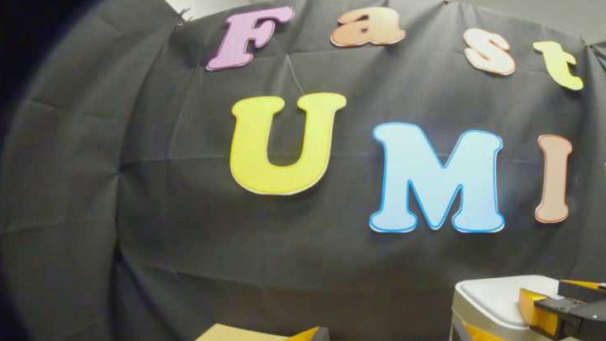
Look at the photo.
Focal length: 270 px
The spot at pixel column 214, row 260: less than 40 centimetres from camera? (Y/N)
N
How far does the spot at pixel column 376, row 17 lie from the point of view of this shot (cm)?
81.9
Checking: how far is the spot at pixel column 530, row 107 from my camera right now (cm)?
64.0
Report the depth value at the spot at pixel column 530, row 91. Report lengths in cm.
65.0
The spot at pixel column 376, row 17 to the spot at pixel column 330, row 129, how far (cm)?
54.6
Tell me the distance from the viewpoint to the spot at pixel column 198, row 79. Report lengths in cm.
91.8
